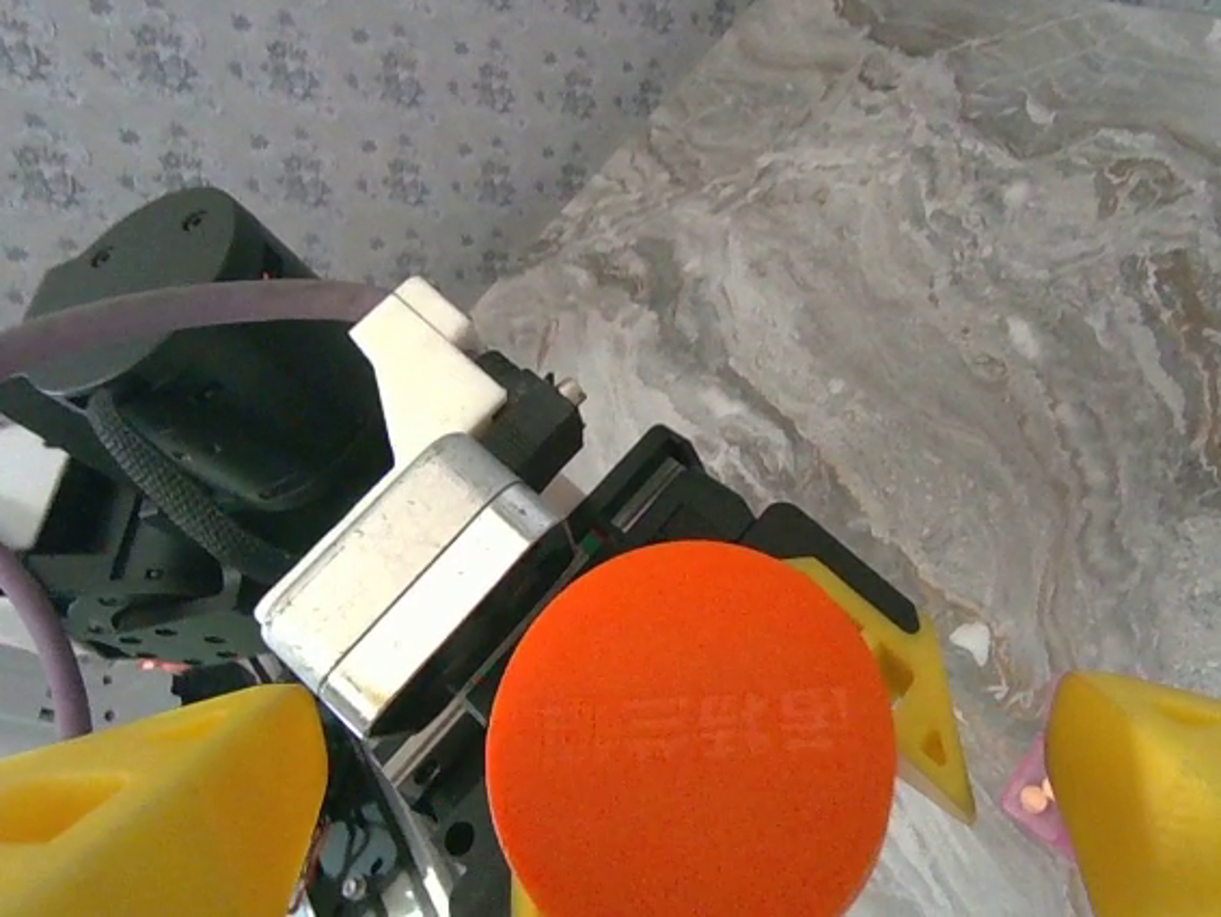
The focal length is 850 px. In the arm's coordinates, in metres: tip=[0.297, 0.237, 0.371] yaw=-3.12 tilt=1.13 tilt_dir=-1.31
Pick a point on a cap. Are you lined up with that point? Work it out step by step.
Cap: pixel (695, 728)
Where the gripper would land if lowered vertically: (711, 732)
Error right in the picture ~ -0.002 m
Error up in the picture ~ 0.001 m
Picture right, in the arm's axes = (cos(yaw), sin(yaw)) = (cos(-3.12), sin(-3.12)) = (-1.000, -0.022)
Picture up, in the arm's axes = (-sin(yaw), cos(yaw)) = (0.022, -1.000)
Move = error right * picture right + error up * picture up = -0.002 * (-1.000, -0.022) + 0.001 * (0.022, -1.000) = (0.002, -0.001) m
Goal = tip + move = (0.297, 0.237) + (0.002, -0.001) = (0.299, 0.236) m
Length of the move = sqrt(0.002**2 + (-0.001)**2) = 0.002 m
Lined up (within 0.02 m)? 0.002 < 0.02, so yes
